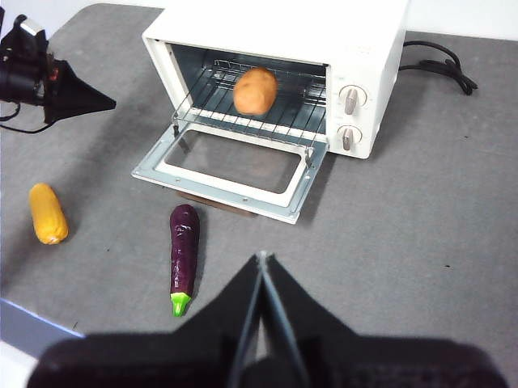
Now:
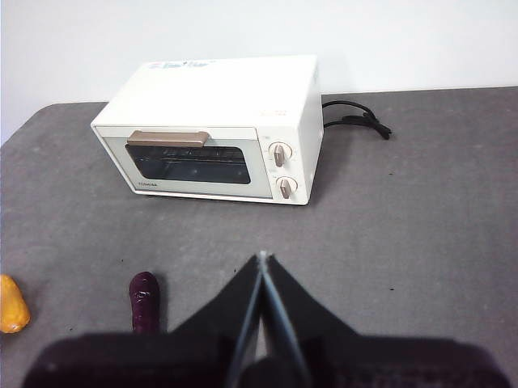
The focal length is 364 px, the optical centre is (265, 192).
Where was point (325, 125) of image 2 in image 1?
[400, 68]
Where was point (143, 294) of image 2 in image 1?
[184, 228]
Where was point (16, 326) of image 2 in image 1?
[55, 239]
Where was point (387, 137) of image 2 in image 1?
[468, 93]
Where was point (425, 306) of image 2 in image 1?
[481, 290]
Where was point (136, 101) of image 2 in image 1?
[194, 13]
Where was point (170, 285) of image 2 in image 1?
[210, 222]
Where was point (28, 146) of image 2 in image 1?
[70, 48]
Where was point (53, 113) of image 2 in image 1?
[98, 14]
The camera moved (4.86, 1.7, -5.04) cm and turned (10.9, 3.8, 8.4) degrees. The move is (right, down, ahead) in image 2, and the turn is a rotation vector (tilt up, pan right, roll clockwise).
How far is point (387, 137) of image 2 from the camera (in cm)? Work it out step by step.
In image 1: (468, 93)
Lens distortion: small
Without the rotation = (468, 93) rotated by (-10.9, -3.8, -8.4) degrees = (420, 142)
Shift in x = 420 − 387 = 33 px
Pixels from centre = 420 − 265 = 155 px
Depth = (focal length × move right − pixels from centre × move ahead) ÷ shift = (364 × 4.86 − 155 × (-5.04)) ÷ 33 = (1769.04 − (-781.2)) ÷ 33 = 2550.24 ÷ 33 = 77.3 cm
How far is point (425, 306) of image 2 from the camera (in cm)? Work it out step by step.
In image 1: (481, 290)
Lens distortion: small
Without the rotation = (481, 290) rotated by (-10.9, -3.8, -8.4) degrees = (479, 331)
Shift in x = 479 − 425 = 54 px
Pixels from centre = 479 − 265 = 214 px
Depth = (focal length × move right − pixels from centre × move ahead) ÷ shift = (364 × 4.86 − 214 × (-5.04)) ÷ 54 = (1769.04 − (-1078.56)) ÷ 54 = 2847.6 ÷ 54 = 52.7 cm
